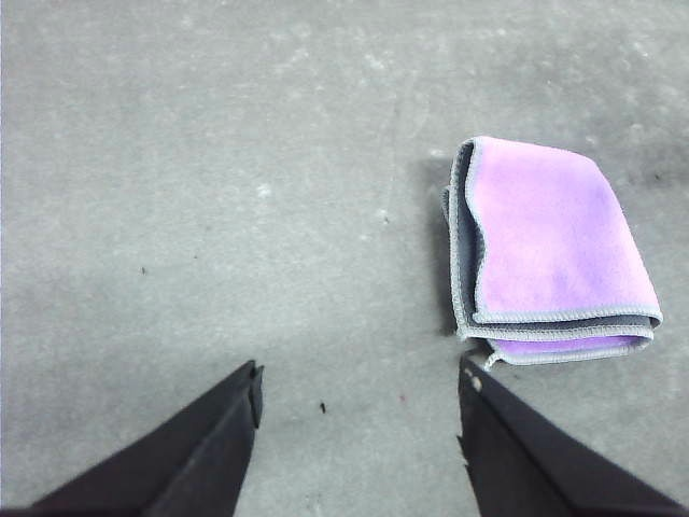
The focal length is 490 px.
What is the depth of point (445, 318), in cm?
29.3
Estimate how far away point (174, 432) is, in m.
0.090
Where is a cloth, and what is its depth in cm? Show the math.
Position in the image: (551, 282)
Edge pixels: (542, 147), (562, 360)
Span in pixels = √((562 - 542)² + (360 - 147)²) = 214 px
Real span ≈ 13.1 cm
Distance = focal length × real span / span in pixels = 490 × 13.1 / 214 = 30.0 cm
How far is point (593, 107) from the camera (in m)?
0.396
